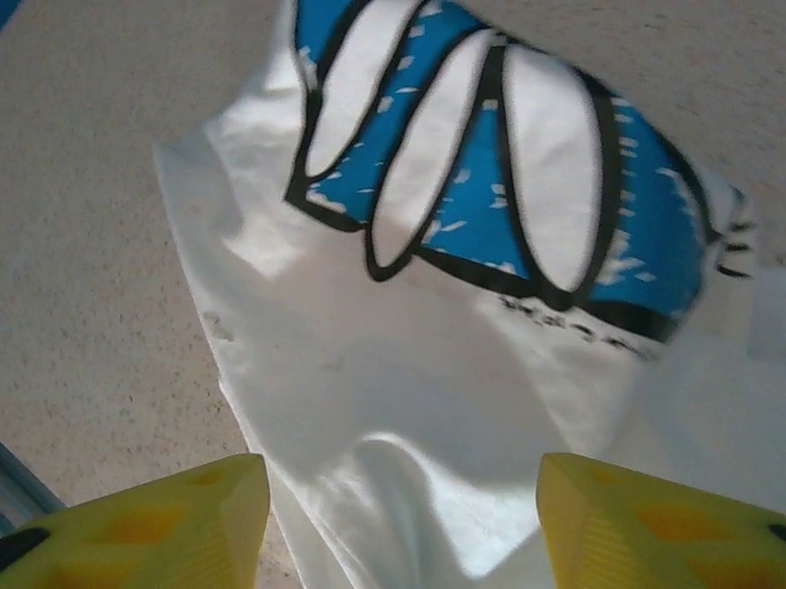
Relative to the gripper, how far over to the left or right is the white cloth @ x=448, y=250, in centimetres?
Right by 1.9 cm.

How far forward, along the gripper's axis, is the white cloth from the tips of the jaws, in centimetres?
10.6 cm.

